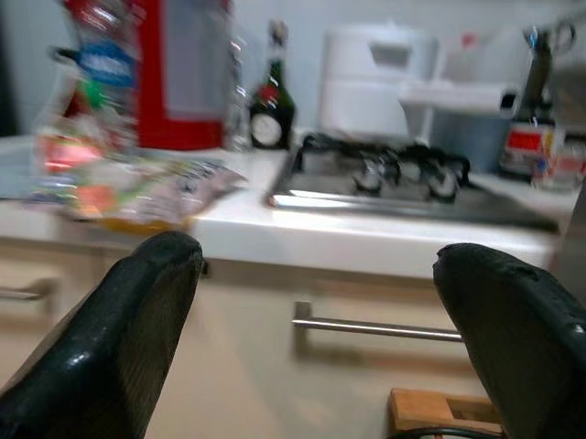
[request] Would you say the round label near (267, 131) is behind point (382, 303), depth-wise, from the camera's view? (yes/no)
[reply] yes
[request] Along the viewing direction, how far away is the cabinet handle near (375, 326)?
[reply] approx. 32.7 cm
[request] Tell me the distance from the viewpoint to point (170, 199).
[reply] approx. 28.6 cm
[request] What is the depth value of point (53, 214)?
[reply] approx. 30.1 cm
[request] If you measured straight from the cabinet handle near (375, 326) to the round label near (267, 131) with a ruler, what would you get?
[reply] approx. 47.6 cm
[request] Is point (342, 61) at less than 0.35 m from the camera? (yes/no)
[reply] no
